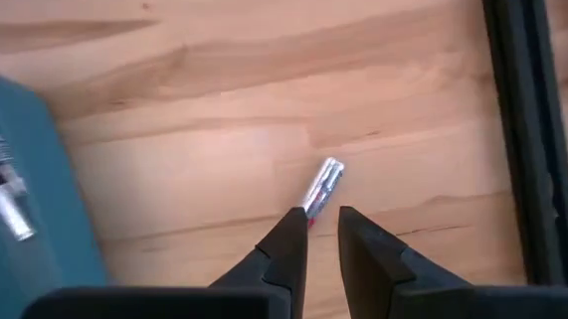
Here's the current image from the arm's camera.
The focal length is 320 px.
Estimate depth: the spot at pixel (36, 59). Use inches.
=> 8.0
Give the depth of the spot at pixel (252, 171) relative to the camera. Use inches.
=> 7.7
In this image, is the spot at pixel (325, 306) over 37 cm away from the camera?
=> No.
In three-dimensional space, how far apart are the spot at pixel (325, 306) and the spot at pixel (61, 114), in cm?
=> 20.3
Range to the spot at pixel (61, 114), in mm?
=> 202
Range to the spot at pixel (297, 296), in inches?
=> 2.8
